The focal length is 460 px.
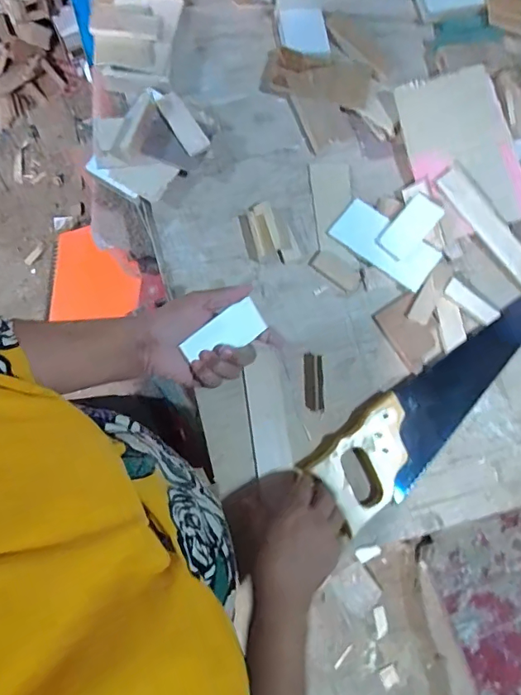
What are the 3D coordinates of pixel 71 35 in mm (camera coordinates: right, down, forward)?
(-551, -908, 1354)

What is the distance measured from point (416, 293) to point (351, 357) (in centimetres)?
11.6

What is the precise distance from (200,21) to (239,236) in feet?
1.060

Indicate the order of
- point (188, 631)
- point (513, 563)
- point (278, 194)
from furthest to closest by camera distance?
point (513, 563)
point (278, 194)
point (188, 631)

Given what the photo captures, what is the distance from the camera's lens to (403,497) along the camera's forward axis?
555 mm

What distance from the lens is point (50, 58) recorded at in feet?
4.353

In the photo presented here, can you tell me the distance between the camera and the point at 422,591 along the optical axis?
108.9 cm

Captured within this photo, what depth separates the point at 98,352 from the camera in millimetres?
413

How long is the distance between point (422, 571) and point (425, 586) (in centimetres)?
3.3

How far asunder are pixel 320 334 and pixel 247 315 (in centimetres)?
15.5

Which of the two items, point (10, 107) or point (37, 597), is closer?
point (37, 597)

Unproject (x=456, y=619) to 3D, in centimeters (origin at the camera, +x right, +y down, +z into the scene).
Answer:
(44.7, 61.8, 105.5)

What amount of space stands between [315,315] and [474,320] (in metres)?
0.206

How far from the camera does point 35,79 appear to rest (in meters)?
1.342

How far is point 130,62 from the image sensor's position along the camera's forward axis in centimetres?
59.4

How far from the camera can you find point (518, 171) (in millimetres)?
621

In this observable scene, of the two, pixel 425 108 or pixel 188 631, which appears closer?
pixel 188 631

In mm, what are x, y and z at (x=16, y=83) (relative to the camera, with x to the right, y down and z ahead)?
(-706, -763, 1341)

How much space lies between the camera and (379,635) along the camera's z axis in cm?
114.7

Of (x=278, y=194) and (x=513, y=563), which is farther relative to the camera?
(x=513, y=563)

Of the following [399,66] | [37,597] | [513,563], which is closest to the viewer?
[37,597]

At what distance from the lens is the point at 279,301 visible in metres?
0.591

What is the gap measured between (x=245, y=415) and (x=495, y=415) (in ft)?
1.027
